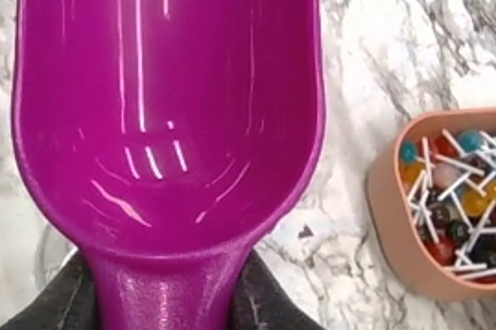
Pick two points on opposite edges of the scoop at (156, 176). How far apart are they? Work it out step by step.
Actual span ≈ 5.0 cm
Edges: (23, 176), (308, 176)
Span in the image = 308 − 23 = 285 px
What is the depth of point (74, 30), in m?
0.150
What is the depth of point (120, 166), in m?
0.148
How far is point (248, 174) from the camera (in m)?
0.140
